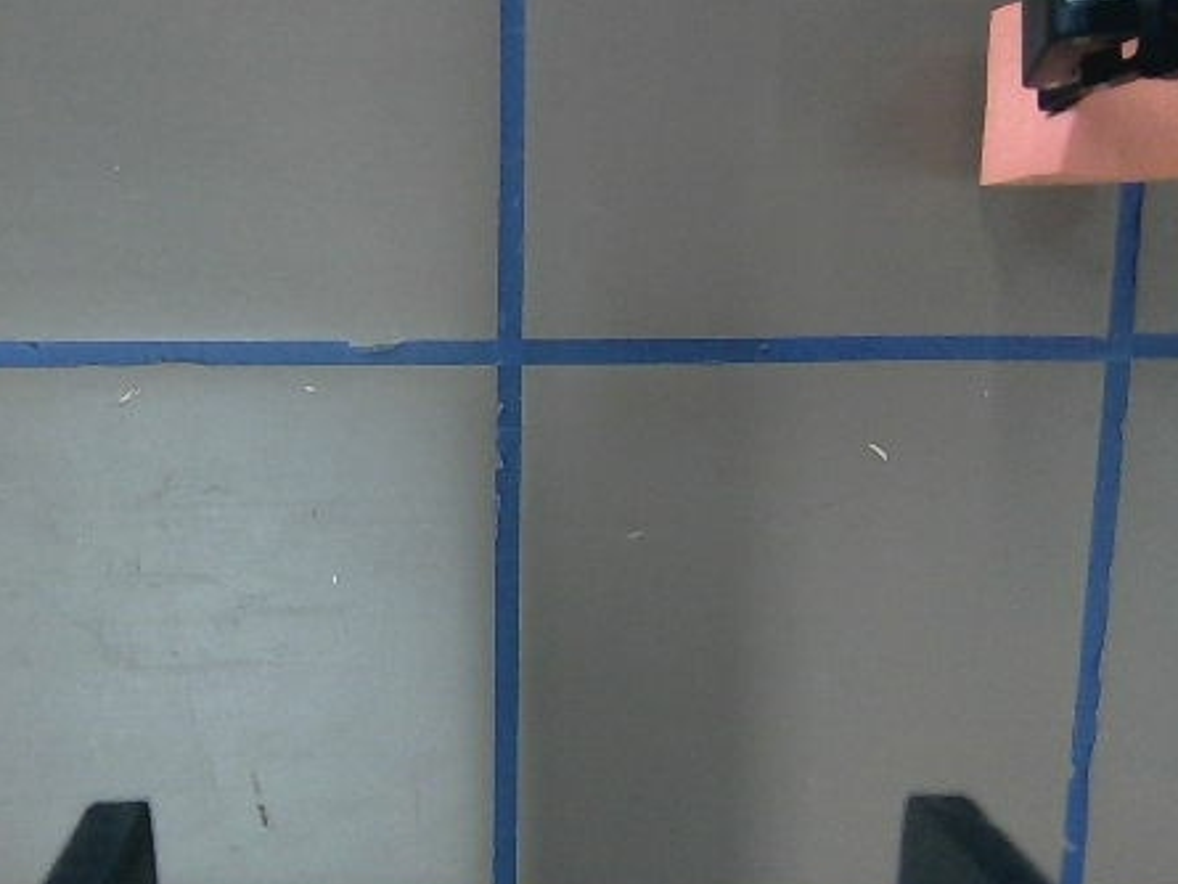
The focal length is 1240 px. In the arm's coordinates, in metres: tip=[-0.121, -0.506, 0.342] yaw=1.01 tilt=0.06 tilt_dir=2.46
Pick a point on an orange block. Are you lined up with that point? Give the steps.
Orange block: pixel (1152, 128)
Going straight down, the gripper lands at: (480, 495)
Gap right in the image ≈ 0.226 m
Gap up in the image ≈ 0.129 m
Image right, in the arm's axes = (cos(yaw), sin(yaw)) = (cos(1.01), sin(1.01)) = (0.532, 0.847)
Image up, in the arm's axes = (-sin(yaw), cos(yaw)) = (-0.847, 0.532)
Move = gap right · image right + gap up · image up = 0.226 · (0.532, 0.847) + 0.129 · (-0.847, 0.532) = (0.011, 0.260) m
Goal = tip + move = (-0.121, -0.506) + (0.011, 0.260) = (-0.110, -0.246) m
Distance to move = √(0.011² + 0.260²) = 0.260 m
Lined up (within 0.02 m)? 0.260 ≥ 0.02, so no
